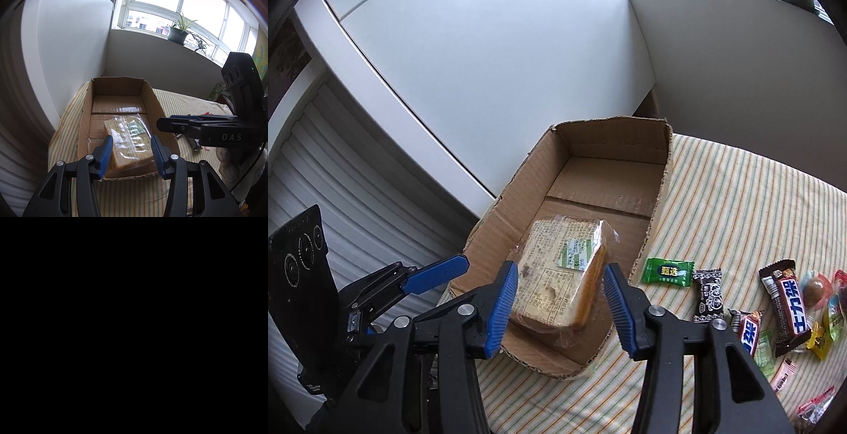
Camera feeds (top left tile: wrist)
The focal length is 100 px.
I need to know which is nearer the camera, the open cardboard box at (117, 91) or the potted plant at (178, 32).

The open cardboard box

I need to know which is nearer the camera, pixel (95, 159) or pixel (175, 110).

Pixel (95, 159)

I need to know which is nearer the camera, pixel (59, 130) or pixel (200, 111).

Pixel (59, 130)

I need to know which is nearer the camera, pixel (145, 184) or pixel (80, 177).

Pixel (80, 177)

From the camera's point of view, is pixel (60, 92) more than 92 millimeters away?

Yep

